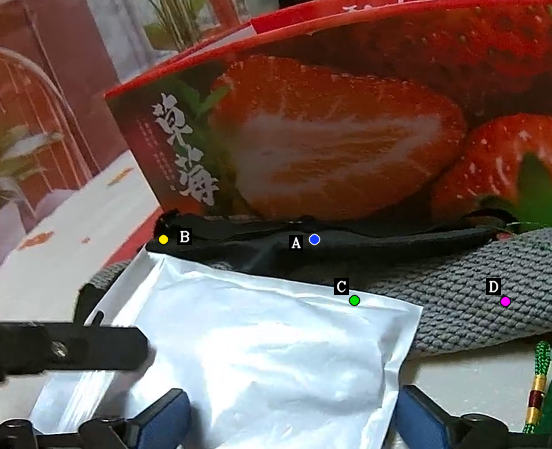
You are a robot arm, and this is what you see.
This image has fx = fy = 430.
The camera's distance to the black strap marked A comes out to 8 inches.
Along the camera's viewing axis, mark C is 6 inches out.
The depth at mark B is 12 inches.
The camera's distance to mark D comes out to 6 inches.
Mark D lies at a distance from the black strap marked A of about 4 inches.
